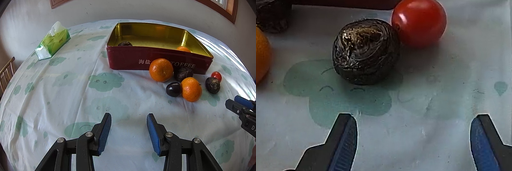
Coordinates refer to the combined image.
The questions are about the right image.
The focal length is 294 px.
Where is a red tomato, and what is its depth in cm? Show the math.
Pixel: (419, 21)
Edge pixels: (398, 34), (443, 8)
Size in the image = sqrt((443 - 398)**2 + (34 - 8)**2) = 52 px
True size ~ 2.9 cm
Distance from the camera = focal length * true size / size in the image = 294 * 2.9 / 52 = 16.4 cm
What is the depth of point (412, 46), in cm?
16.3
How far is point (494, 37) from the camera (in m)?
0.176
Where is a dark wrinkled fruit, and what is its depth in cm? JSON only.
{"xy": [366, 51], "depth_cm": 14.7}
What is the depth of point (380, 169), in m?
0.131
